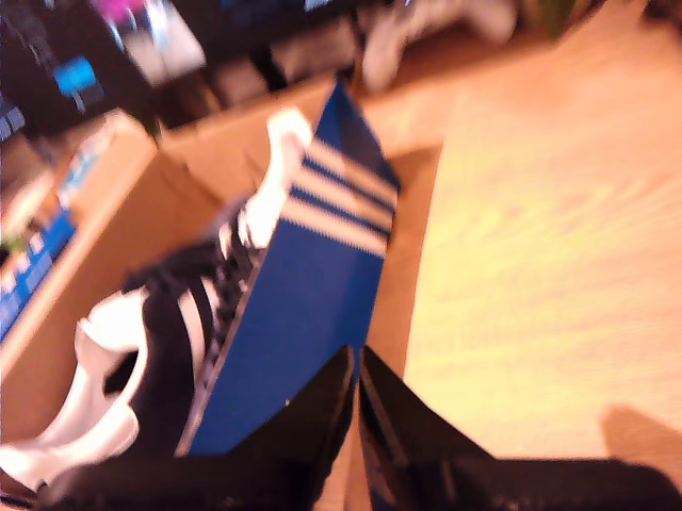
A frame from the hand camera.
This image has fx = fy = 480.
Q: Find the depth of the shoebox at pixel (309, 298).
(a) 0.086 metres
(b) 0.280 metres
(c) 0.127 metres
(d) 0.189 metres
A: (b)
Q: Find the depth of the surface at (553, 237).
(a) 0.304 metres
(b) 0.569 metres
(c) 1.063 metres
(d) 1.988 metres
A: (a)
Q: Find the depth of the surface at (634, 217).
(a) 0.609 metres
(b) 0.134 metres
(c) 0.285 metres
A: (c)
